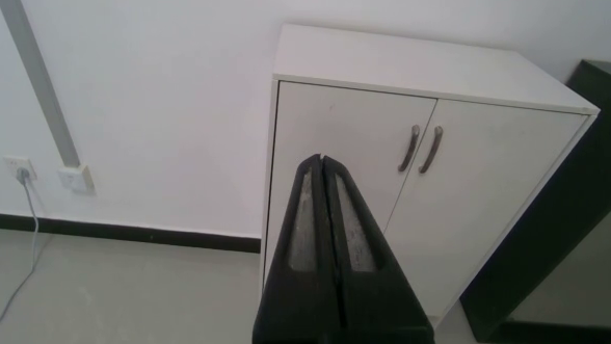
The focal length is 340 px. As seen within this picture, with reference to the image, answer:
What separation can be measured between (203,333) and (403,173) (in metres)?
0.77

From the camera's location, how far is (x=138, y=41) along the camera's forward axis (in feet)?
2.55

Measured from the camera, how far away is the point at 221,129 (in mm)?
921

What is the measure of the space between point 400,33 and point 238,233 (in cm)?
80.0

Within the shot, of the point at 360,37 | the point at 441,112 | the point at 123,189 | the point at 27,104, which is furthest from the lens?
the point at 123,189

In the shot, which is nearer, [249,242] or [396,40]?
[396,40]

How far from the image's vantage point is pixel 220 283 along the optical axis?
1119 mm

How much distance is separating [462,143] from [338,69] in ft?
0.84

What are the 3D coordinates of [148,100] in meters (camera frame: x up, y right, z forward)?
(0.185, -0.409, 0.866)

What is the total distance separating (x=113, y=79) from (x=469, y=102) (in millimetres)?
801

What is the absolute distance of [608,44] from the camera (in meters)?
0.80

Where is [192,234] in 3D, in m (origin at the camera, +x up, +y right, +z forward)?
(-0.219, -0.398, 1.170)

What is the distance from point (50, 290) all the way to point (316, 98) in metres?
1.08

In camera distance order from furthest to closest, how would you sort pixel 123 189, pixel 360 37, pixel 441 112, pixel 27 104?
pixel 123 189 → pixel 27 104 → pixel 360 37 → pixel 441 112

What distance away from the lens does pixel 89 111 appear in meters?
0.89

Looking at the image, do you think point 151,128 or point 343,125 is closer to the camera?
point 343,125

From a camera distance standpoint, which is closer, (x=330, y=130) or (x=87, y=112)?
(x=330, y=130)

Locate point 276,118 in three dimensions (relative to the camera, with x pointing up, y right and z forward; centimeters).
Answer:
(8.5, -4.7, 54.7)

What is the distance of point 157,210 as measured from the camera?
110.9 centimetres

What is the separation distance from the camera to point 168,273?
3.674 feet

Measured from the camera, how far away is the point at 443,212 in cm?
70.9

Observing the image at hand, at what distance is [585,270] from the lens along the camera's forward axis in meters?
0.86

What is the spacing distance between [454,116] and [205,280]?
0.92 metres
